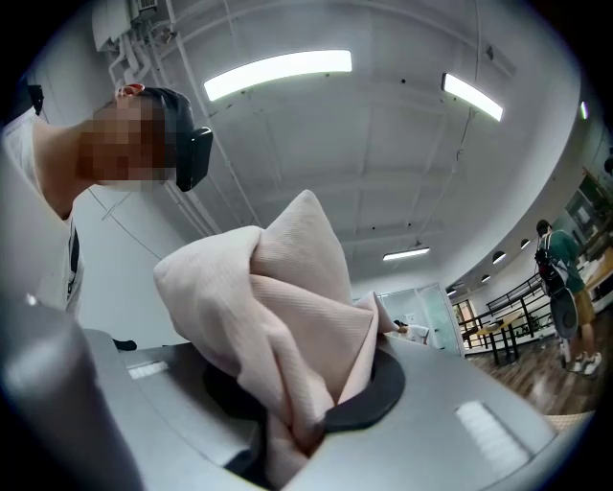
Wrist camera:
For this photo, is the surface at (432, 249) or the surface at (247, 162) closer to the camera? Format: JSON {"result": "surface at (247, 162)"}
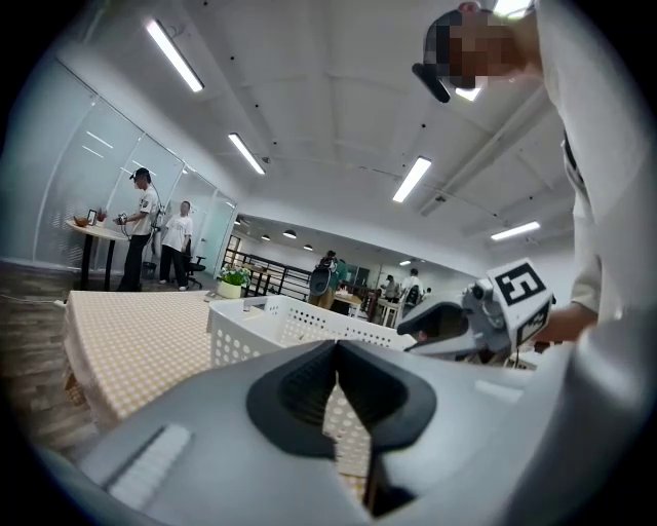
For this photo, is the surface at (443, 177) or the surface at (248, 229) closer to the camera? Format: JSON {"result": "surface at (443, 177)"}
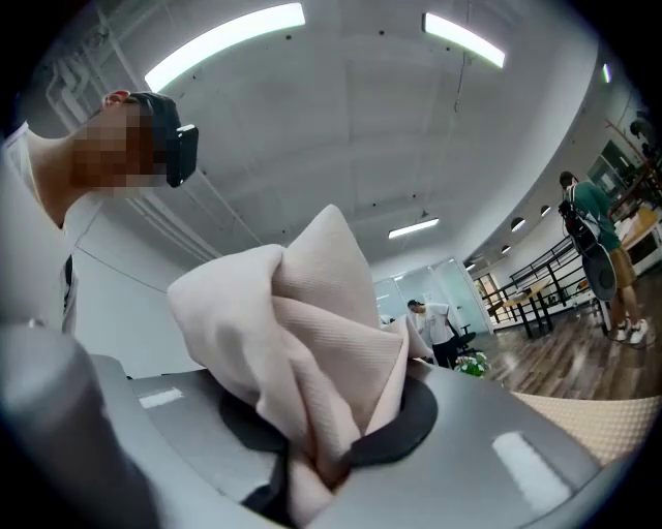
For this photo, is the surface at (469, 316) or the surface at (248, 135) closer to the camera? Format: JSON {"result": "surface at (248, 135)"}
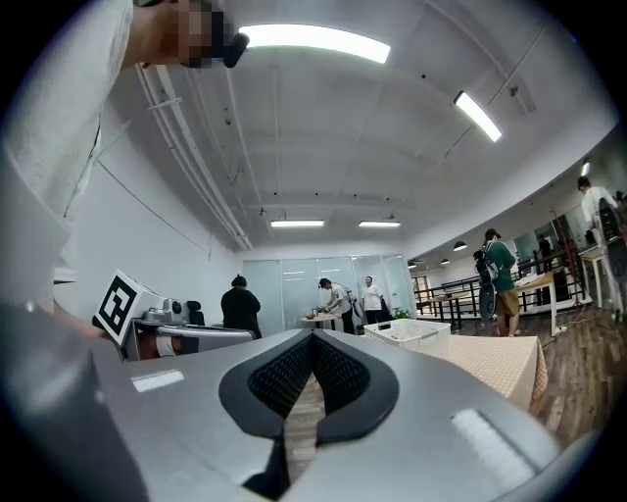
For this photo, is the surface at (192, 275) or the surface at (207, 211) closer to the camera? Format: JSON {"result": "surface at (192, 275)"}
